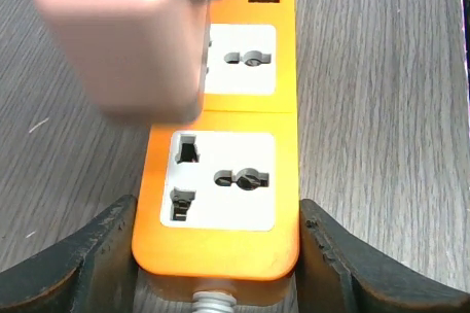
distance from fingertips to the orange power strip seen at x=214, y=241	2.5 cm
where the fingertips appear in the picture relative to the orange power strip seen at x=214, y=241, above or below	above
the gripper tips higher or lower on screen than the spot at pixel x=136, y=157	lower
